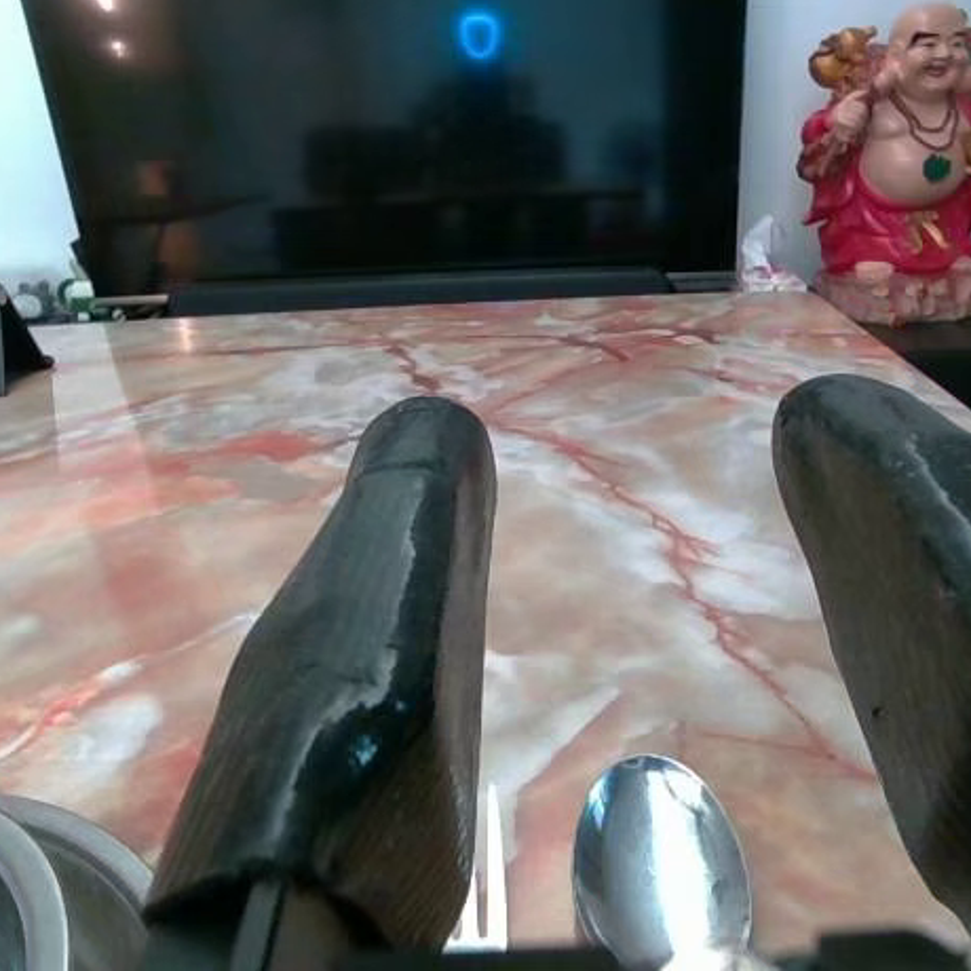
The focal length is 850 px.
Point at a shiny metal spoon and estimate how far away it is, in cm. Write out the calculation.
Pixel: (657, 855)
Endpoints: (573, 880), (737, 839)
Size in pixels = √((737 − 573)² + (880 − 839)²) = 169 px
True size ≈ 4.1 cm
Depth = focal length × true size / size in pixels = 850 × 4.1 / 169 = 20.6 cm
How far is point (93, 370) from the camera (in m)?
0.693
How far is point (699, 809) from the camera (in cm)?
20.5
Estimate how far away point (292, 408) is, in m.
0.570
